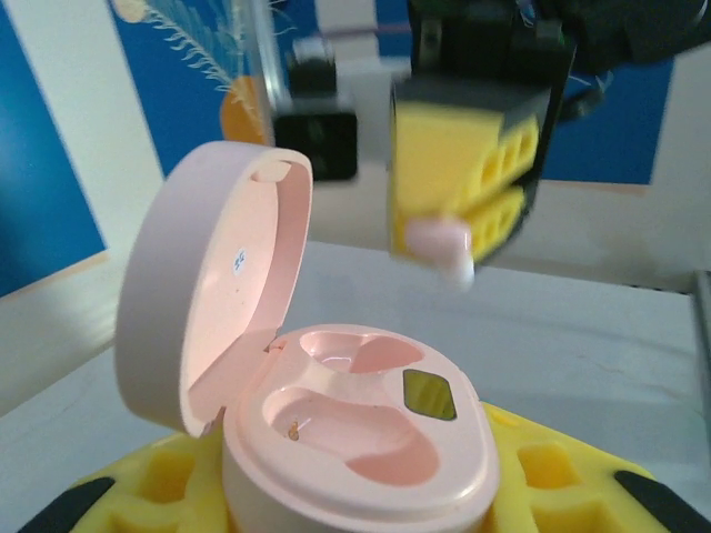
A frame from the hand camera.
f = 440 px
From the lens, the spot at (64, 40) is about 547 millimetres away.
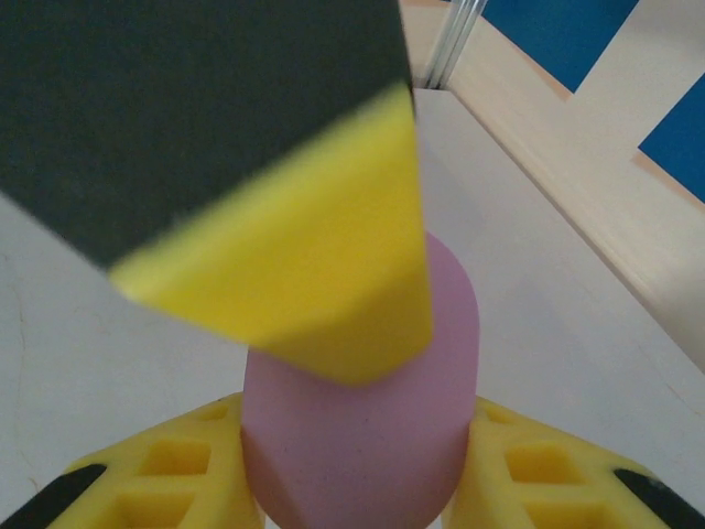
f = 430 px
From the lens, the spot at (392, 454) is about 67 millimetres away.
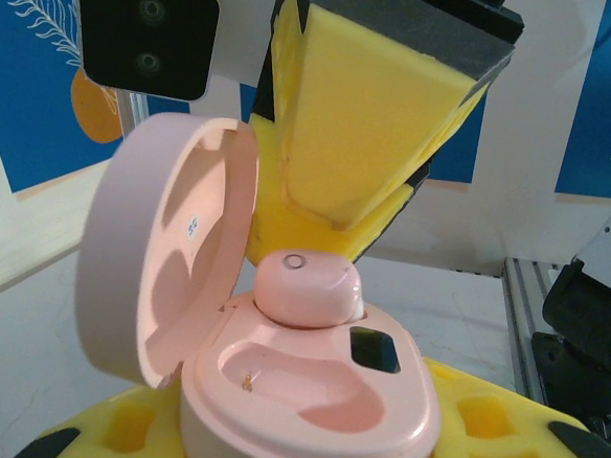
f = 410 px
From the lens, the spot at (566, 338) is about 383 millimetres away.
